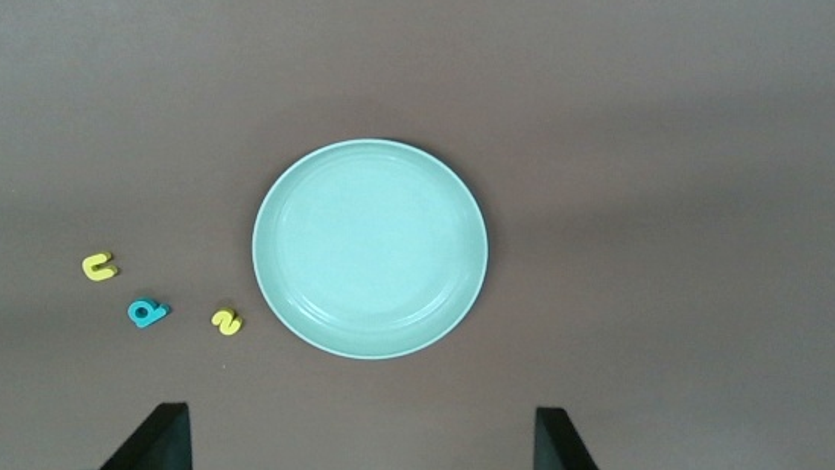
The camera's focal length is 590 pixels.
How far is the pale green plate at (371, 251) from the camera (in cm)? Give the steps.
Real span ≈ 20.0 cm
Edge pixels: (251, 249), (488, 249)
Span in the image = 488 − 251 = 237 px
Distance from the camera = focal length × real span / span in the image = 590 × 20.0 / 237 = 49.8 cm
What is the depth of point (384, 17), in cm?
46.5
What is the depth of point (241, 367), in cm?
55.4
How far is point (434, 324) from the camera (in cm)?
52.6
